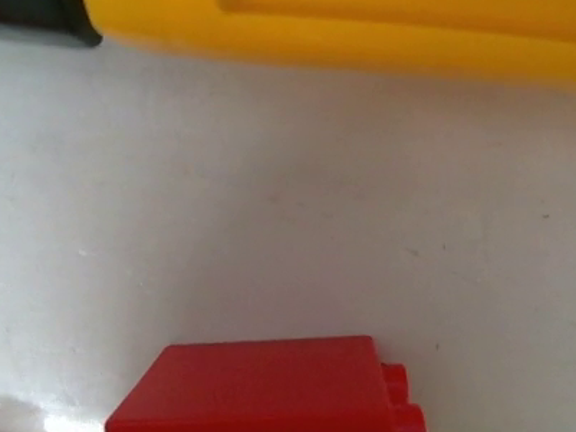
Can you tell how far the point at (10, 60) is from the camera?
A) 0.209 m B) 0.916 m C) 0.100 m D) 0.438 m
C) 0.100 m
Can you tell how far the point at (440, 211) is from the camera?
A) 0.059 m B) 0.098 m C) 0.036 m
B) 0.098 m
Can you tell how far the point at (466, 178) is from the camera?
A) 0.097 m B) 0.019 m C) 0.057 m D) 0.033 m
A) 0.097 m
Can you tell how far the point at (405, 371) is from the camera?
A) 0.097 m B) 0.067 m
A) 0.097 m
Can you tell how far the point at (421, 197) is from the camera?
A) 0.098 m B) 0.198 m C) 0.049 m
A) 0.098 m
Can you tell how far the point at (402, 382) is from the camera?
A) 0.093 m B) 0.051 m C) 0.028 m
A) 0.093 m
